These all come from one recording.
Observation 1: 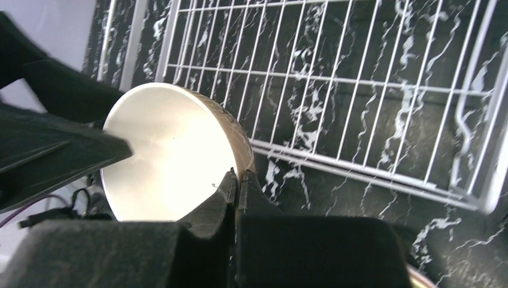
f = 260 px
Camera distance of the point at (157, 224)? It's roughly 33 millimeters from the lens.
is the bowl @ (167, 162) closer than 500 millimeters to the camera Yes
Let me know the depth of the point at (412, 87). It's 271 millimeters away.
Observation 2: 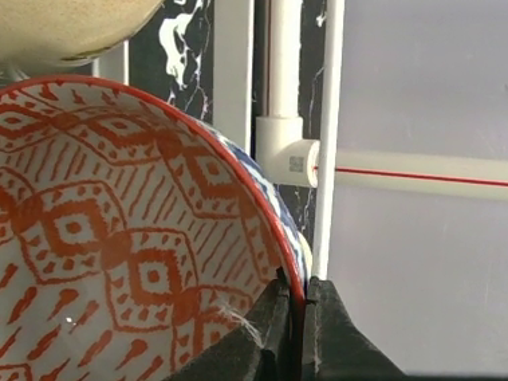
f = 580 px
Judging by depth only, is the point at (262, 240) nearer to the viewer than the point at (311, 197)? Yes
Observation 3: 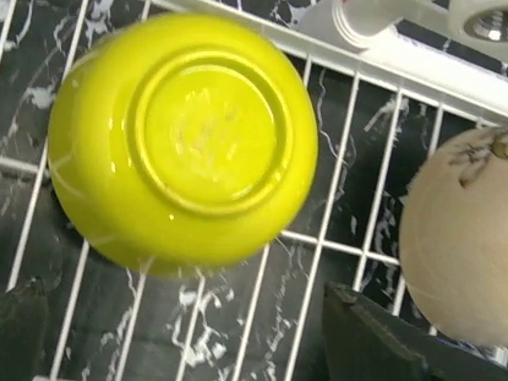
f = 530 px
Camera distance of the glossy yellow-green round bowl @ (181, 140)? Depth: 183 millimeters.
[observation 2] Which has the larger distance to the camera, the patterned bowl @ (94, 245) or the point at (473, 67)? The farther one is the point at (473, 67).
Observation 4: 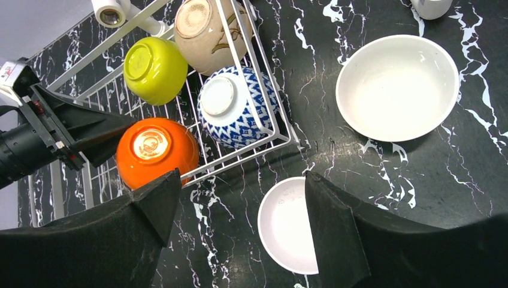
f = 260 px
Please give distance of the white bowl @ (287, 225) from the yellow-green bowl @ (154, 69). It comes to 294 millimeters.
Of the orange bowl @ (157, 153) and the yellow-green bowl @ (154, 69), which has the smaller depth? Pretty sure it's the orange bowl.
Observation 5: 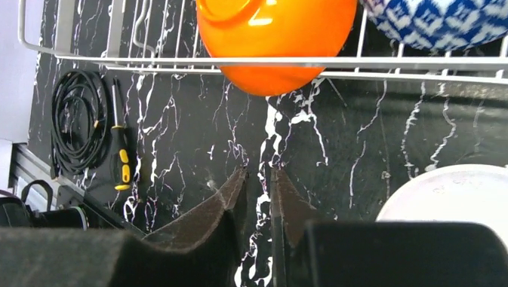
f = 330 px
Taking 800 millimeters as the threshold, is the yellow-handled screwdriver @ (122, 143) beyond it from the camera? No
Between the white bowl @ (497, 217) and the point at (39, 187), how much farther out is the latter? I'd say 424 millimeters.
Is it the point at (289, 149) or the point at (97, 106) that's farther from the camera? The point at (97, 106) is the farther one.
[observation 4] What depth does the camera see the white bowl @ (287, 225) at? Looks like 346 millimeters.
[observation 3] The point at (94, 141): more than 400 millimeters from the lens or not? No
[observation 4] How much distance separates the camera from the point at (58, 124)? It's roughly 301 millimeters from the lens.
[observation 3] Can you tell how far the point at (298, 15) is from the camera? The point at (298, 15) sits about 310 millimeters away.
